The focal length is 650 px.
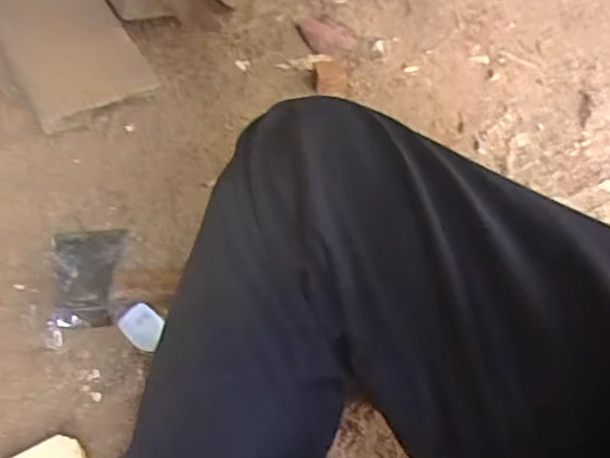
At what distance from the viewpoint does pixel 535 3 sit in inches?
45.63

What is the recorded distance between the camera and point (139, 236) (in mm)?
718

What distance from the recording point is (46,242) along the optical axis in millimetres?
702

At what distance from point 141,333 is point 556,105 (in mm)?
666

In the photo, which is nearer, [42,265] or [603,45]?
[42,265]

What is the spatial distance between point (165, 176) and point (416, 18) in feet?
1.741

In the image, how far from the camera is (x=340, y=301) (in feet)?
1.208

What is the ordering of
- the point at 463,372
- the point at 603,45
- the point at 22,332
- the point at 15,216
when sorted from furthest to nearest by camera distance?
the point at 603,45, the point at 15,216, the point at 22,332, the point at 463,372

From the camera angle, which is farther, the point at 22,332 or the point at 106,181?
the point at 106,181

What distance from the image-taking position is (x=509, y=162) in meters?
0.858

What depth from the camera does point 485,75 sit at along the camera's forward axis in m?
0.975

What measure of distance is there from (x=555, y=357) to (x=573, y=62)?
2.583ft

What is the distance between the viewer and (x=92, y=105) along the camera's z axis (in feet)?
2.521

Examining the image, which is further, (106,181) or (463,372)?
(106,181)

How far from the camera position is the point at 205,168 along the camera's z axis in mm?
787

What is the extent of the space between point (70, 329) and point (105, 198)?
0.550ft

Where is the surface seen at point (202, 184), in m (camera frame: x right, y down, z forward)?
(-0.121, -0.053, 0.768)

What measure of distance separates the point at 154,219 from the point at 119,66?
0.207 m

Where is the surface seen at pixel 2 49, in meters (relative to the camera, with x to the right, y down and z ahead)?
(-0.375, -0.222, 0.802)

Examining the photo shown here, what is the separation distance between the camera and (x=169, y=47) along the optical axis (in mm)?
902

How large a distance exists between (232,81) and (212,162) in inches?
5.75

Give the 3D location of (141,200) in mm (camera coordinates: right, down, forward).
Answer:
(-187, -32, 739)

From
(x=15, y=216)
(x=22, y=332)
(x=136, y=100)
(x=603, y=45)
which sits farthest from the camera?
(x=603, y=45)
